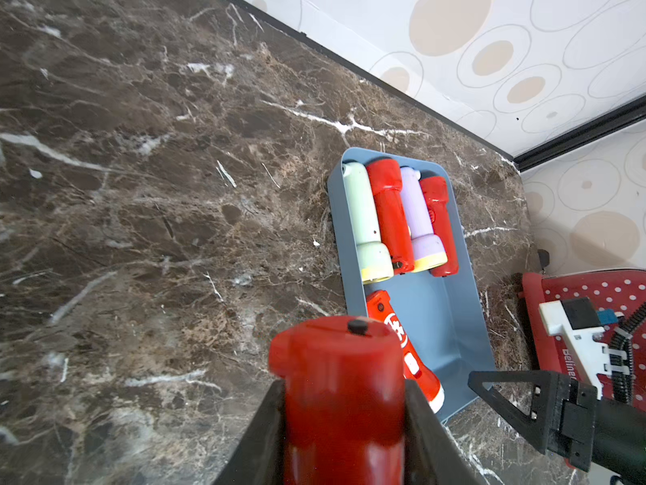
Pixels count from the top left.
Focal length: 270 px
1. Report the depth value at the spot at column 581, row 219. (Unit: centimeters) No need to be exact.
about 55 cm
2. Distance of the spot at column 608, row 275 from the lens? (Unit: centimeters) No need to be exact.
about 37 cm
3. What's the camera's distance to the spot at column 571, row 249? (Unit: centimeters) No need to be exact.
about 56 cm
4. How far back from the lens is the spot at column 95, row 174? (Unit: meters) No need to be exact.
about 0.21 m
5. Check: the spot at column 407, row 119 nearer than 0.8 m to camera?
yes
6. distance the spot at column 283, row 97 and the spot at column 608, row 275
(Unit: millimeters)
about 513 mm
